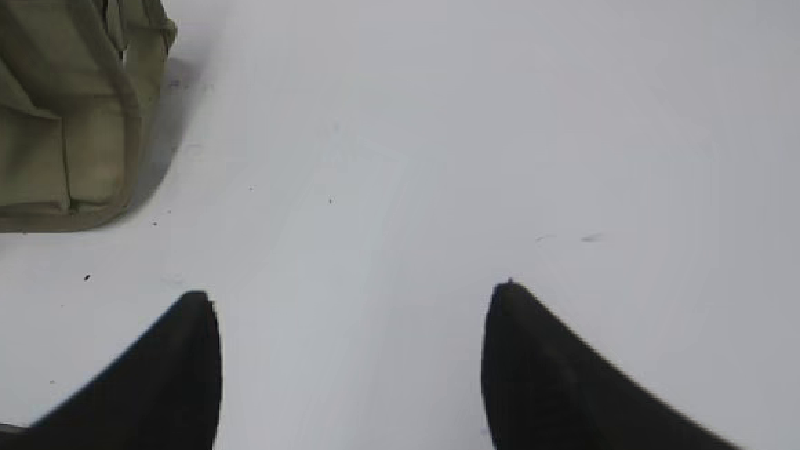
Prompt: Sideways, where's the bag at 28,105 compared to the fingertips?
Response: Probably 15.7 cm to the left.

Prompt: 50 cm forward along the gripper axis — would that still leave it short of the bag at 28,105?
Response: No.

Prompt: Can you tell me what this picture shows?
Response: Two dark gripper fingers reach over a mostly bare, pale surface with a few small dark marks, and an olive-green fabric item sits in the upper left corner.

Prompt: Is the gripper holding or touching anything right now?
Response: No, the gripper's fingers are open with nothing between them.

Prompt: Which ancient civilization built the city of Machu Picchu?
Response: The Inca

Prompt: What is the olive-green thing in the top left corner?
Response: Some kind of fabric bag or pouch

